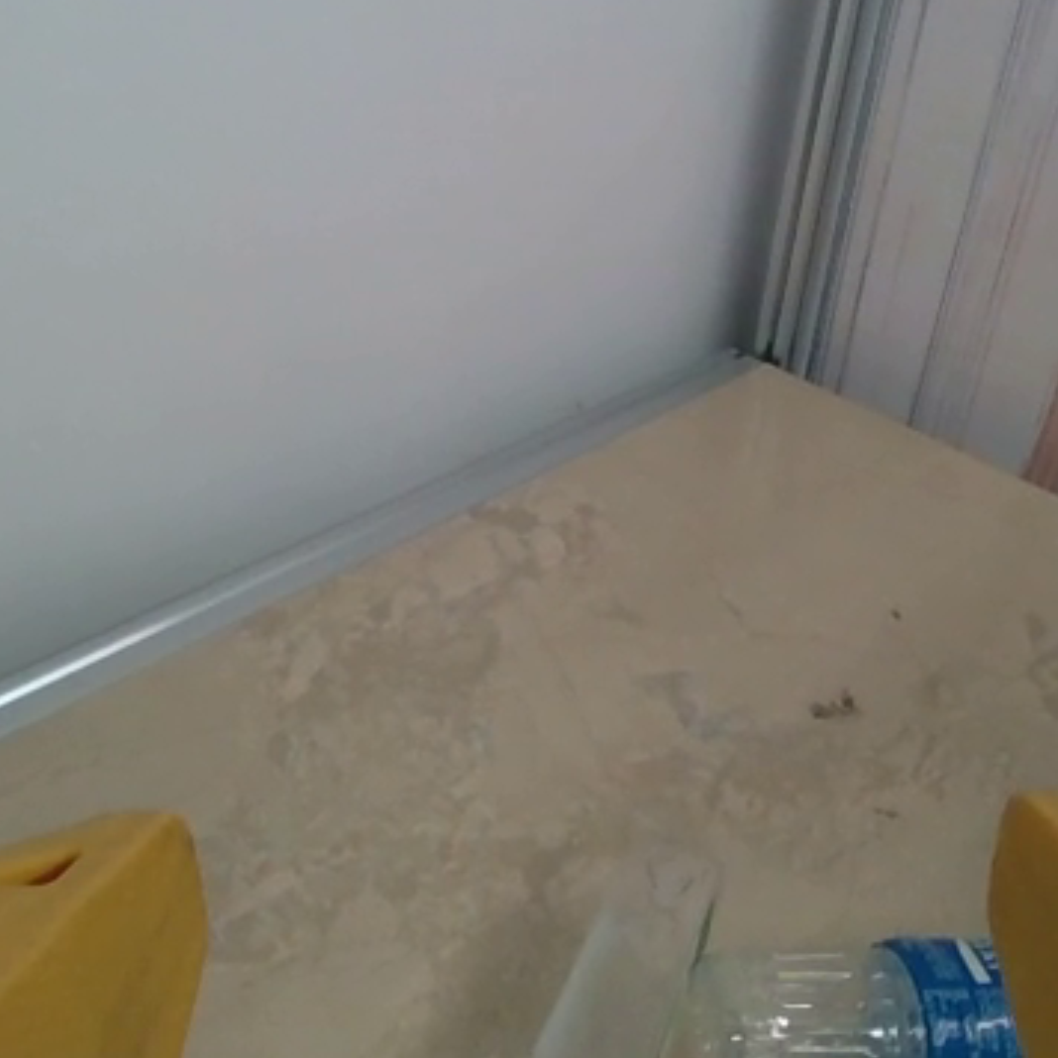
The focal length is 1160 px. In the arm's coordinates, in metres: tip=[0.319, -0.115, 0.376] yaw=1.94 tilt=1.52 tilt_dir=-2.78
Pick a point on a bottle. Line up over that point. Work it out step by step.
Bottle: pixel (901, 1020)
Where the gripper would land: below the image
Offset right in the image ≈ 0.135 m
Offset up in the image ≈ 0.197 m
Image right, in the arm's axes = (cos(yaw), sin(yaw)) = (cos(1.94), sin(1.94)) = (-0.361, 0.933)
Image up, in the arm's axes = (-sin(yaw), cos(yaw)) = (-0.933, -0.361)
Move = offset right × image right + offset up × image up = 0.135 × (-0.361, 0.933) + 0.197 × (-0.933, -0.361) = (-0.233, 0.055) m
New position = tip + move = (0.319, -0.115) + (-0.233, 0.055) = (0.086, -0.060) m
Distance to move = √((-0.233)² + 0.055²) = 0.239 m
Lined up already (within 0.02 m)? 0.239 ≥ 0.02, so no
